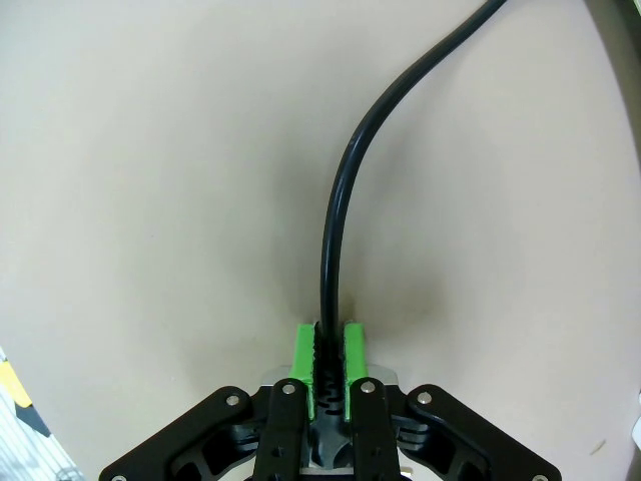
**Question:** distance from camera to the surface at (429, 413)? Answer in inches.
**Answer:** Close to 3.6 inches.

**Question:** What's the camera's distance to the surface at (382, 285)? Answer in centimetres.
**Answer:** I'd say 15.4 centimetres.

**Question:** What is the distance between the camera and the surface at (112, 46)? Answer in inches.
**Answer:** Looks like 5.2 inches.

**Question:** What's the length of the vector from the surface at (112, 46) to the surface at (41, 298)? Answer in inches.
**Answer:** Around 5.3 inches.

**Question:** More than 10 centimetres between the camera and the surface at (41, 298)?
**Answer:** Yes

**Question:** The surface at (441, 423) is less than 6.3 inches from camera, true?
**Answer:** Yes

